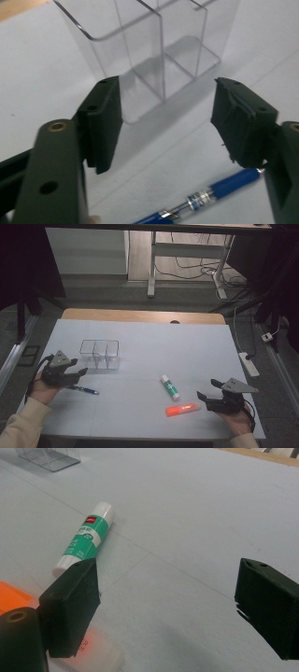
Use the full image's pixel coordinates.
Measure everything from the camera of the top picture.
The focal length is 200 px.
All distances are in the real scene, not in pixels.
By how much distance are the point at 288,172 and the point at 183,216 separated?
0.105 meters

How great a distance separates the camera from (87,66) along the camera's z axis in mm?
233

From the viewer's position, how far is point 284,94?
0.191m

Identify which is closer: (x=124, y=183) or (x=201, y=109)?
(x=124, y=183)

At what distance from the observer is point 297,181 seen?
2.29 inches

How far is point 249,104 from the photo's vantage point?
84mm

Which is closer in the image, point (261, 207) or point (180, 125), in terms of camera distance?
point (261, 207)

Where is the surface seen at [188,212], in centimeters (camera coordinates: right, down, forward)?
(2.9, 7.5, 15.0)

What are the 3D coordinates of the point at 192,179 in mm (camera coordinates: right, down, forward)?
(35, 54, 161)

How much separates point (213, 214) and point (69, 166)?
0.126 m

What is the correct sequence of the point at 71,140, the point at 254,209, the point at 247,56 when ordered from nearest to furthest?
the point at 71,140, the point at 254,209, the point at 247,56

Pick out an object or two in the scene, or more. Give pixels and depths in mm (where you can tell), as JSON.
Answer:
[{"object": "organizer", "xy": [152, 42]}, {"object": "blue pen", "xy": [208, 193], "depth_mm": 149}]

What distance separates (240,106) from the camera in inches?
3.43

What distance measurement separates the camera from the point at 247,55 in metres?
0.219

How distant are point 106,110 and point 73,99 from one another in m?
0.139

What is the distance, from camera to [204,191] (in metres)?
0.151

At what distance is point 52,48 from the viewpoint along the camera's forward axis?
253mm
